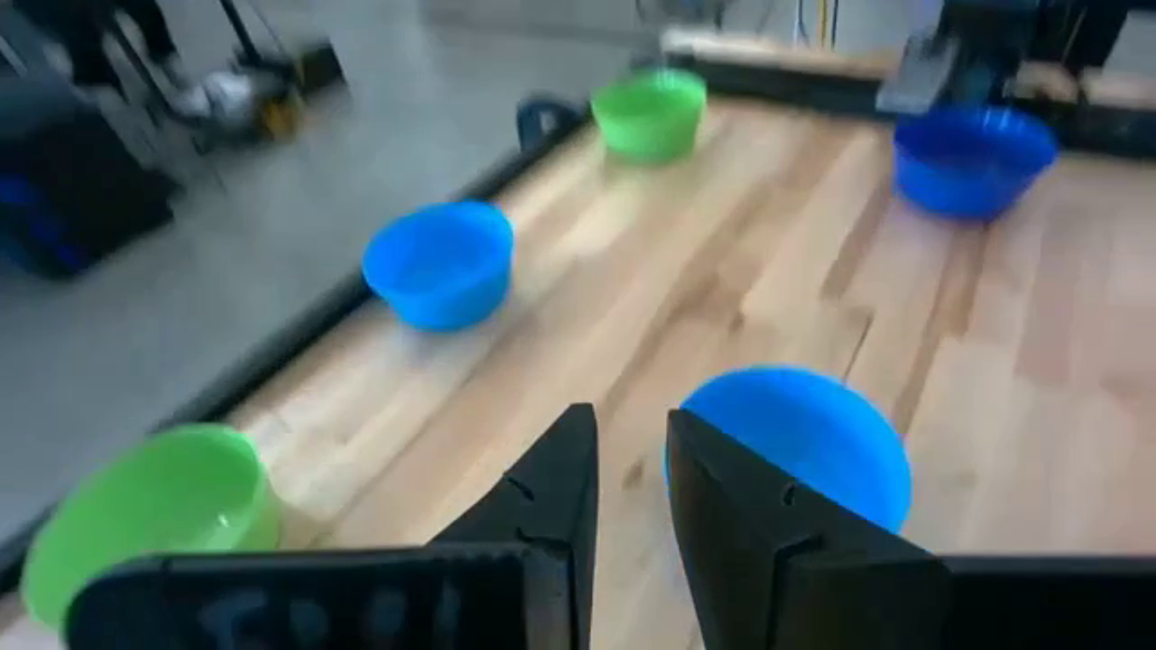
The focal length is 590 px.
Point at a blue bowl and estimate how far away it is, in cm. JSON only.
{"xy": [439, 255], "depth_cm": 51.5}
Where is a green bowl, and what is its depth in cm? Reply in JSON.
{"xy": [636, 132], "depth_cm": 57.6}
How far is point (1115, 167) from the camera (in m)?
0.499
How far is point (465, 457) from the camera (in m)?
0.372
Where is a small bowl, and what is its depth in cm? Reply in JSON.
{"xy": [781, 407], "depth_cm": 33.6}
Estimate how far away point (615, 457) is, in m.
0.358
